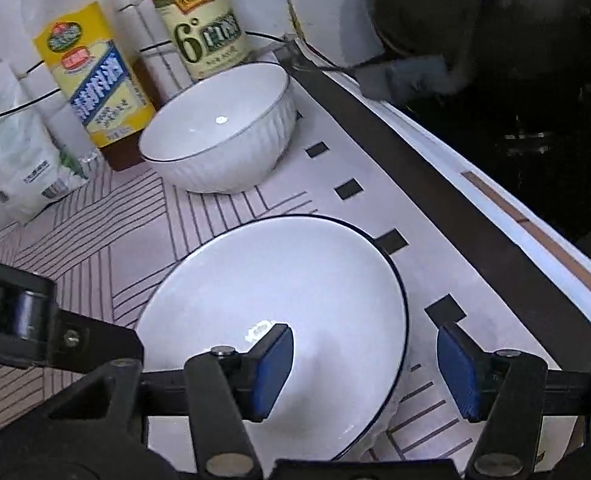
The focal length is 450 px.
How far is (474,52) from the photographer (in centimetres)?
25.0

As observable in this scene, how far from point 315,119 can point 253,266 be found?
168 millimetres

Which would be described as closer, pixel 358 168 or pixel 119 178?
pixel 358 168

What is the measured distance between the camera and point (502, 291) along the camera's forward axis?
0.176 m

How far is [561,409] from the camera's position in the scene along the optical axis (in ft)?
0.245

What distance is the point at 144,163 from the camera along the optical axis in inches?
15.02

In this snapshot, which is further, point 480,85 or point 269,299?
point 480,85

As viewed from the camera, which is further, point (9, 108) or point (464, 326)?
point (9, 108)

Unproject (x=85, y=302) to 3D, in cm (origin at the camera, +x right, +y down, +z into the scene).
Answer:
(-14.2, 4.2, 28.2)

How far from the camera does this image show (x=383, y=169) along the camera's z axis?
0.848 ft

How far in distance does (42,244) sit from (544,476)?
40.6cm

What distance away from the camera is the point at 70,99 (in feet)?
1.103

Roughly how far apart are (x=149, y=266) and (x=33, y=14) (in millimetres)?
229

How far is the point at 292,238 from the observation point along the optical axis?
0.185 m

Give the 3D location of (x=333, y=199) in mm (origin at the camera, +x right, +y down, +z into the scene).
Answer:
(21, -23, 257)

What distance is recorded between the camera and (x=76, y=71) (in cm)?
31.7

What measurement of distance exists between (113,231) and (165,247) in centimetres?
6.6
